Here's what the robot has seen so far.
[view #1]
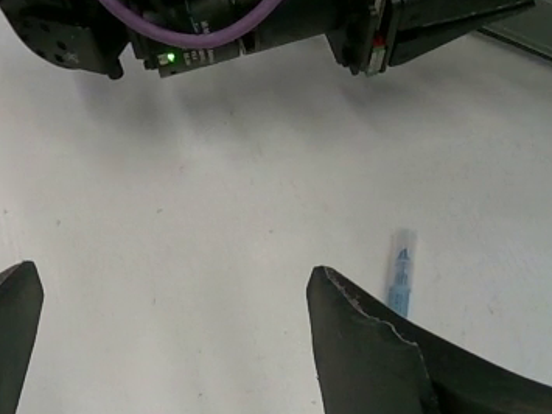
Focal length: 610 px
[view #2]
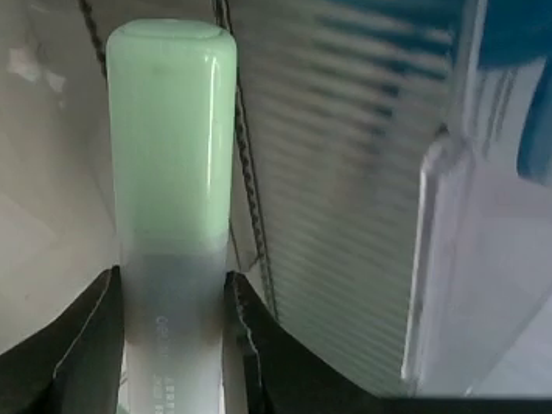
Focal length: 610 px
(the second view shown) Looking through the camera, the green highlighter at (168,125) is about 0.109 m away.
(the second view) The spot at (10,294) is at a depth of 0.244 m.
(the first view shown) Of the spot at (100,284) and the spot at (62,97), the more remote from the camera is the spot at (62,97).
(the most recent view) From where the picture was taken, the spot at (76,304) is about 0.112 m away.
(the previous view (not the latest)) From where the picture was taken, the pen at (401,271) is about 0.366 m away.
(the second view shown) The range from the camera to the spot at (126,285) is 0.127 m.
